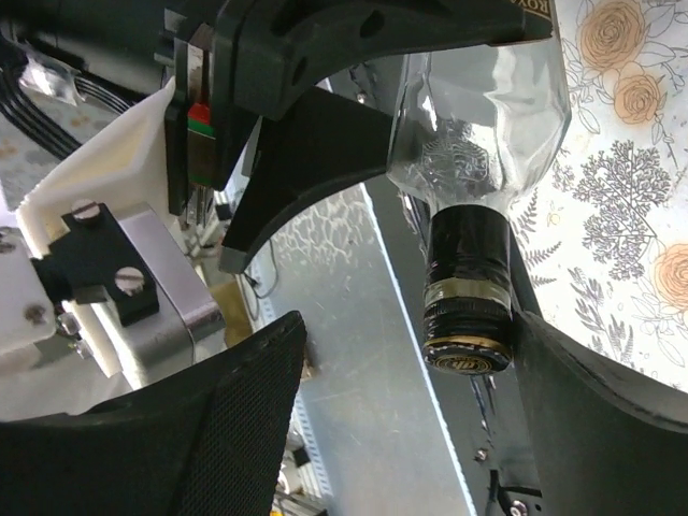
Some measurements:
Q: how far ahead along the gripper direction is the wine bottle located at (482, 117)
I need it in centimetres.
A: 6.6 centimetres along the approach axis.
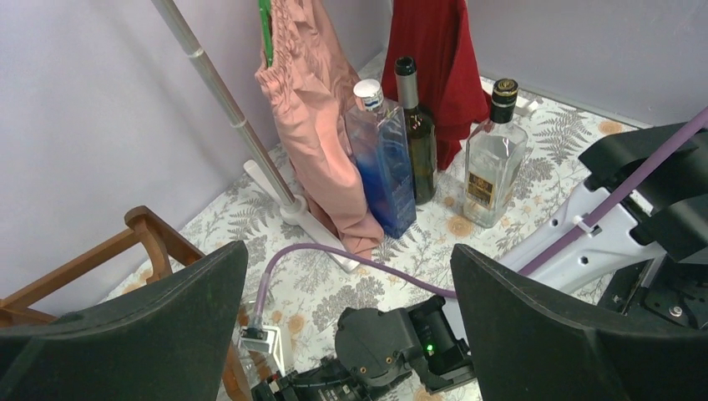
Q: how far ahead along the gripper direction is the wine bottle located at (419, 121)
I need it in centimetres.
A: 36.2 centimetres along the approach axis.
